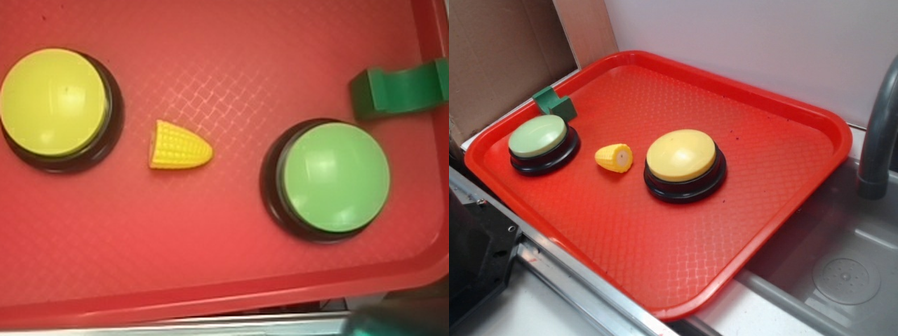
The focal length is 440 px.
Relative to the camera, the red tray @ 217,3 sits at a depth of 325 millimeters.
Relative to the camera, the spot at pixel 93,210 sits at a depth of 291 millimeters.
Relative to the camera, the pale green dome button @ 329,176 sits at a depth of 282 millimeters.
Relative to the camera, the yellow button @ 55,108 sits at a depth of 269 millimeters.
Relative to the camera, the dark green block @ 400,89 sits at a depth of 310 millimeters.
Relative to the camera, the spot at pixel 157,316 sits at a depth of 276 millimeters.
